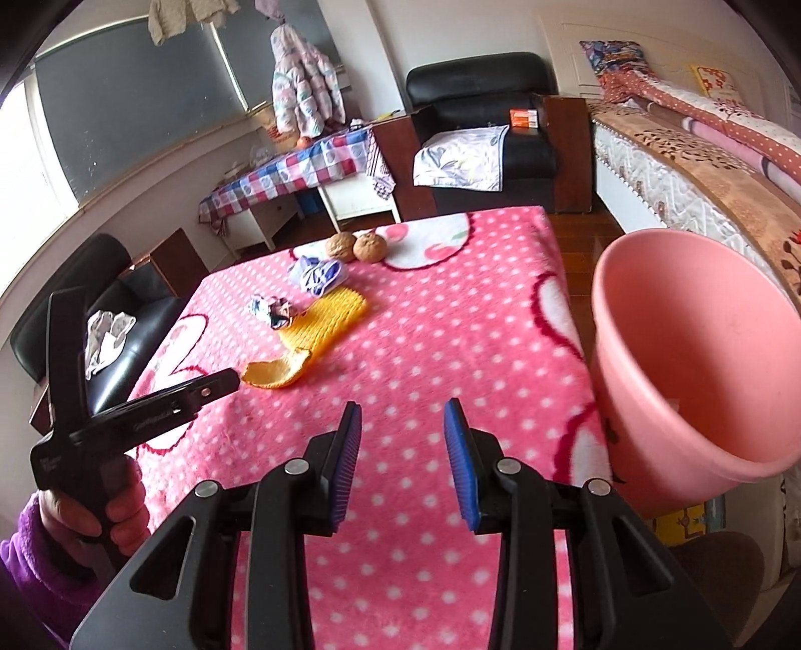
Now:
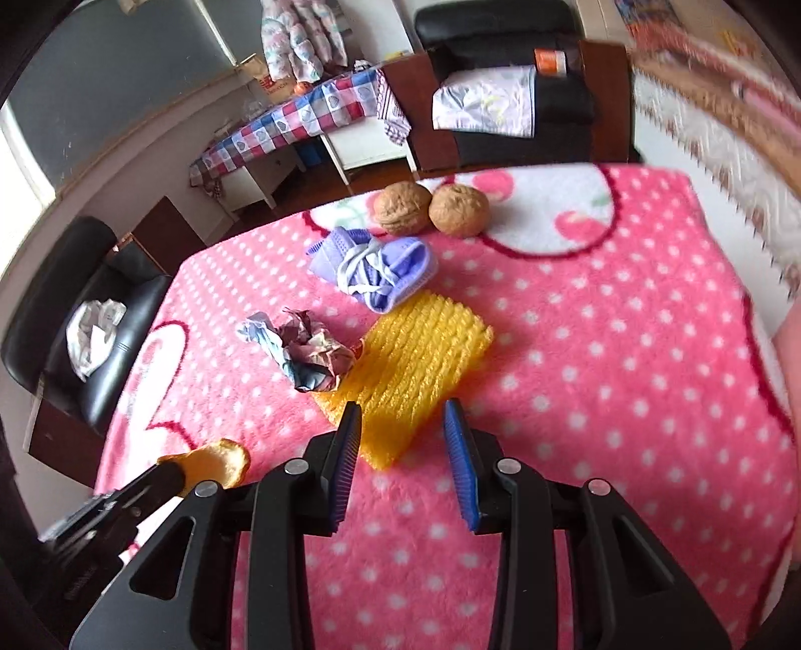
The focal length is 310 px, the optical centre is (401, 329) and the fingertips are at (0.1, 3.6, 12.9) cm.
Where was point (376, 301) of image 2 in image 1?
[316, 291]
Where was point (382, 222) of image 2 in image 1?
[329, 254]
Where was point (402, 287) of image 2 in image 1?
[327, 283]
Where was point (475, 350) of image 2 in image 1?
[356, 310]
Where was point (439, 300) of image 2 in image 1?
[345, 290]
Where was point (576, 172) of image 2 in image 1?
[449, 219]
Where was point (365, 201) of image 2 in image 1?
[325, 242]
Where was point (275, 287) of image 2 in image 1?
[268, 291]
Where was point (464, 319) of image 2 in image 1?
[354, 297]
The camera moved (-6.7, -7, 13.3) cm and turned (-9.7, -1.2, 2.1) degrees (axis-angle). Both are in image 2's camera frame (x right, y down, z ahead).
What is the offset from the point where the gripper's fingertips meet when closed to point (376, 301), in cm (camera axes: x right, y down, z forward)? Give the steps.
Match in image 1: (316, 291)
Lens distortion: small
With the camera's turn undone = (316, 291) rotated by (9.7, 1.2, -2.1) degrees = (318, 240)
Shift in y = 240 - 301 = -61 px
Pixels from centre = 240 - 329 = -89 px
Depth = (focal length · move down - pixels from centre · move ahead) / shift = (310 · (-7) - (-89) · 13.3) / (-61) = (-2170 - (-1183.7)) / (-61) = -986.3 / (-61) = 16.2 cm
Right of the camera = (x - centre x) · depth / focal length = (376 - 401) · 16.2 / 310 = -1.3 cm
Down from the camera = (y - centre y) · depth / focal length = (301 - 329) · 16.2 / 310 = -1.5 cm
From the fingertips = (right, down, depth) - fingertips = (-1.3, -1.5, 16.2) - (0.1, 3.6, 12.9) = (-1.4, -5.1, 3.3) cm
If I closed now, would that point be between the fingertips? no
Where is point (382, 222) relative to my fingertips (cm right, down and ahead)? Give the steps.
Match in image 1: (329, 254)
Lens distortion: too large to triangulate
Depth ≈ 18.8 cm
Right of the camera ≈ -1.2 cm
Down from the camera ≈ -6.8 cm
From the fingertips = (right, down, depth) - fingertips = (-1.2, -6.8, 18.8) - (0.1, 3.6, 12.9) = (-1.3, -10.4, 5.9) cm
If I closed now, would that point be between the fingertips? no
